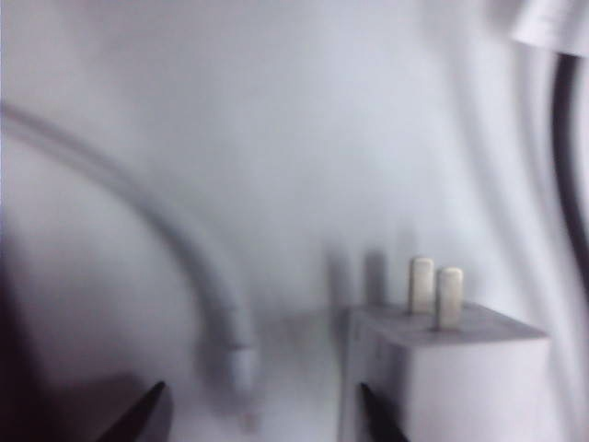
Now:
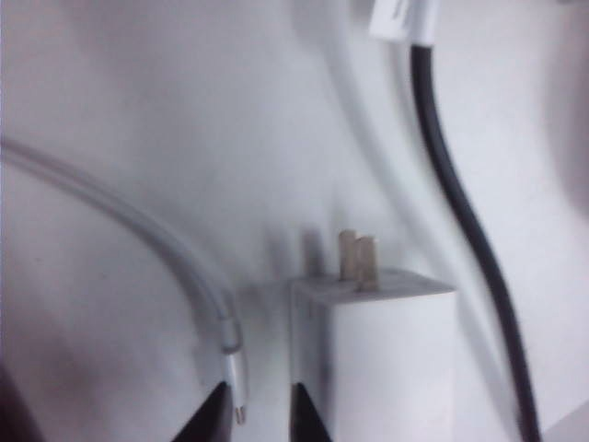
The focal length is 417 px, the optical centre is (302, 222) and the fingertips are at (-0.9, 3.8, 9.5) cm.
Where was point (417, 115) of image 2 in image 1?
[550, 137]
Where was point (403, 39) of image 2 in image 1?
[551, 46]
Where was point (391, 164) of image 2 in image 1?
[501, 187]
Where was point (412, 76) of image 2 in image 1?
[553, 92]
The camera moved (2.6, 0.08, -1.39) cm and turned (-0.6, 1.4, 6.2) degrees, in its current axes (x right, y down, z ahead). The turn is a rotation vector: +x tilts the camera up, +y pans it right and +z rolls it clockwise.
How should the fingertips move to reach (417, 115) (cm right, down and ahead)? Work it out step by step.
In image 1: (550, 137)
Lens distortion: small
Corrected for the turn = (550, 137) rotated by (0.6, -1.4, -6.2) degrees = (526, 108)
Shift in x = 526 − 417 = 109 px
Pixels from centre = 526 − 302 = 224 px
Depth = (focal length × move right − pixels from centre × move ahead) / shift = (417 × 2.6 − 224 × (-1.39)) / 109 = (1084.2 − (-311.36)) / 109 = 1395.56 / 109 = 12.8 cm
Right of the camera = (x − centre x) × depth / focal length = (417 − 302) × 12.8 / 417 = 3.5 cm
Down from the camera = (y − centre y) × depth / focal length = (115 − 222) × 12.8 / 417 = -3.3 cm
From the fingertips = (right, down, depth) − fingertips = (3.5, -3.3, 12.8) − (-0.9, 3.8, 9.5) = (4.4, -7.1, 3.3) cm
Between the fingers? no
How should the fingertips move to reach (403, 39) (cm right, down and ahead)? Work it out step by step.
In image 1: (551, 46)
Lens distortion: small
Corrected for the turn = (551, 46) rotated by (0.6, -1.4, -6.2) degrees = (518, 18)
Shift in x = 518 − 403 = 115 px
Pixels from centre = 518 − 302 = 216 px
Depth = (focal length × move right − pixels from centre × move ahead) / shift = (417 × 2.6 − 216 × (-1.39)) / 115 = (1084.2 − (-300.24)) / 115 = 1384.44 / 115 = 12.0 cm
Right of the camera = (x − centre x) × depth / focal length = (403 − 302) × 12.0 / 417 = 2.9 cm
Down from the camera = (y − centre y) × depth / focal length = (39 − 222) × 12.0 / 417 = -5.3 cm
From the fingertips = (right, down, depth) − fingertips = (2.9, -5.3, 12.0) − (-0.9, 3.8, 9.5) = (3.8, -9.1, 2.5) cm
Between the fingers? no
